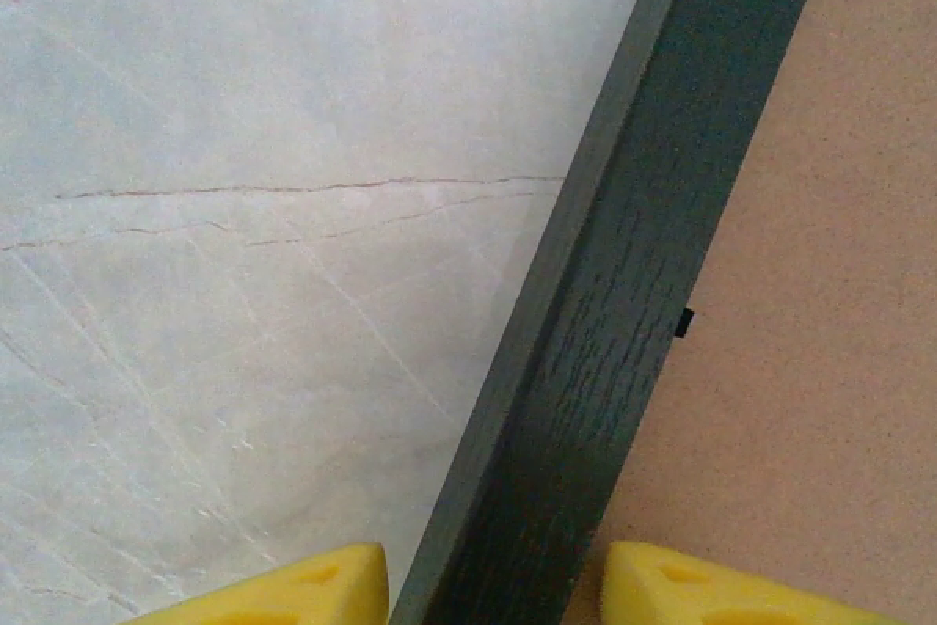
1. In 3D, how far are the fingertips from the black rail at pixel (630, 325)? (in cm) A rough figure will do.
4 centimeters.
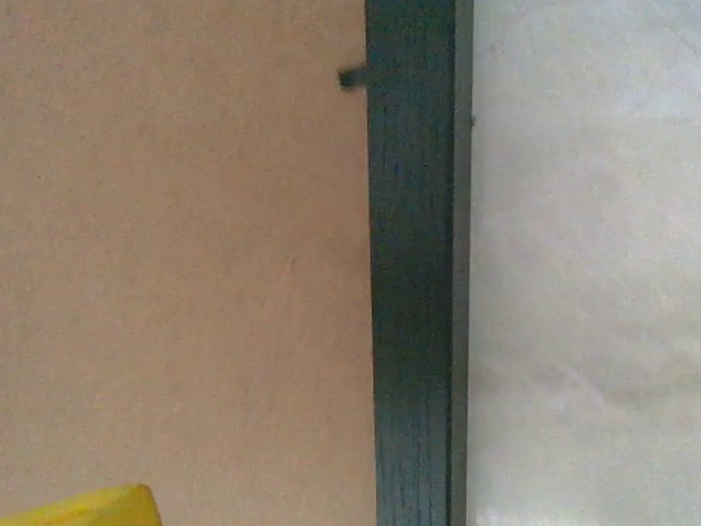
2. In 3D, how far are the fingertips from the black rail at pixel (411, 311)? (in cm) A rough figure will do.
5 centimeters.
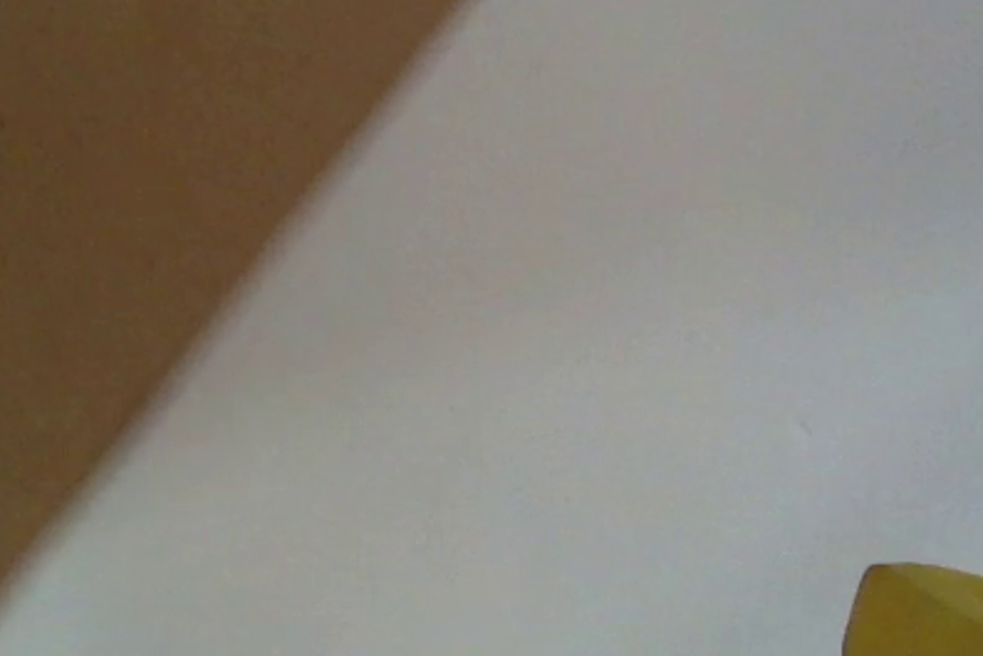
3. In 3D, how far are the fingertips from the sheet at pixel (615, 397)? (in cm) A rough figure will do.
18 centimeters.
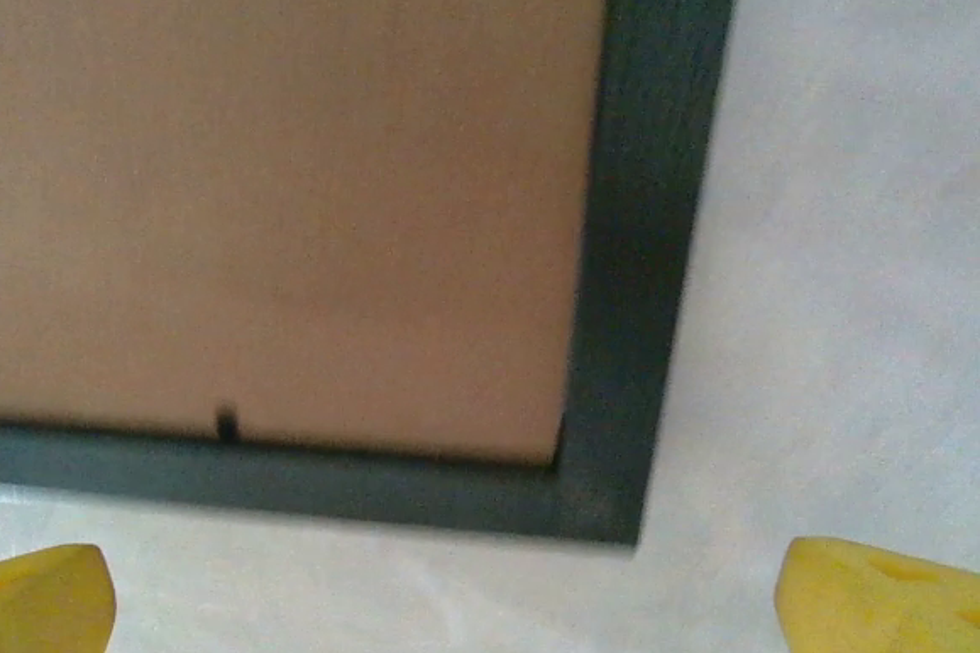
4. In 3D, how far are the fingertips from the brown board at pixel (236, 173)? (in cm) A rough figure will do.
9 centimeters.
